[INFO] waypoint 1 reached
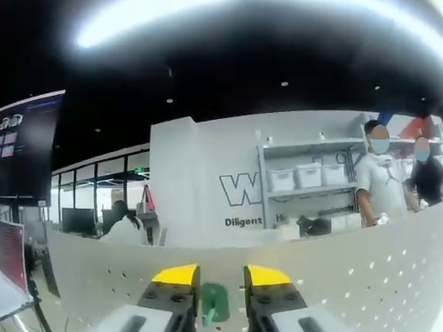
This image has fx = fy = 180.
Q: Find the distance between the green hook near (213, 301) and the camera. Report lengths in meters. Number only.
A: 0.13
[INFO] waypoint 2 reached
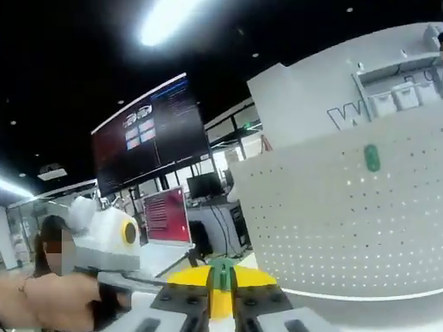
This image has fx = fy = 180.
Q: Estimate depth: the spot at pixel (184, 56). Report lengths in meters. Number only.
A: 2.15
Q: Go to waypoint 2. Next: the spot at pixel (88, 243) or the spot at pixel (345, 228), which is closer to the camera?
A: spot at pixel (88, 243)
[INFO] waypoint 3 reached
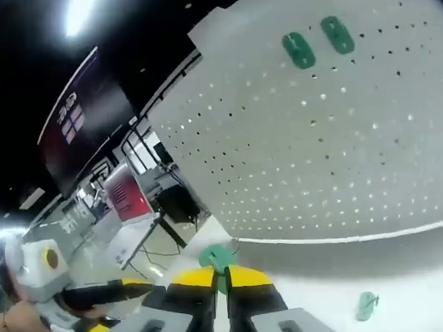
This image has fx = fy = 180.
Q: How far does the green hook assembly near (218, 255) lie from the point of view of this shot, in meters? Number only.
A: 0.12
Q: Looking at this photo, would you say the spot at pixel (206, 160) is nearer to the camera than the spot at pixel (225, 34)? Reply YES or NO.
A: YES
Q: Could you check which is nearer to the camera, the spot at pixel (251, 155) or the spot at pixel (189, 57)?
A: spot at pixel (251, 155)
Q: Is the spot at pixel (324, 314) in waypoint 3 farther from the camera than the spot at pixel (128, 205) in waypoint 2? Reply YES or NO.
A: NO
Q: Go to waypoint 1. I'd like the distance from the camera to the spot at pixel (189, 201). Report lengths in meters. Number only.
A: 2.57
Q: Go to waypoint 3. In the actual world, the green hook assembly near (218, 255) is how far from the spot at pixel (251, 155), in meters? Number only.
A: 0.18
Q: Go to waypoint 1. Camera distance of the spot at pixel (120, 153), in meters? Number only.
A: 3.78
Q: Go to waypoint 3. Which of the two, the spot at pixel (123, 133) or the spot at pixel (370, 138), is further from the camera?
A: spot at pixel (123, 133)
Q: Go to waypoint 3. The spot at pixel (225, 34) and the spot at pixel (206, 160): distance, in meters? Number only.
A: 2.87
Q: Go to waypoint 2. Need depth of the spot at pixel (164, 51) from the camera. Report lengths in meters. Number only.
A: 1.94
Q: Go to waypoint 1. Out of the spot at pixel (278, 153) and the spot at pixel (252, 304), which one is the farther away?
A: spot at pixel (278, 153)
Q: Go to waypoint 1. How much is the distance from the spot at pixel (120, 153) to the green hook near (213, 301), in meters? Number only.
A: 4.37
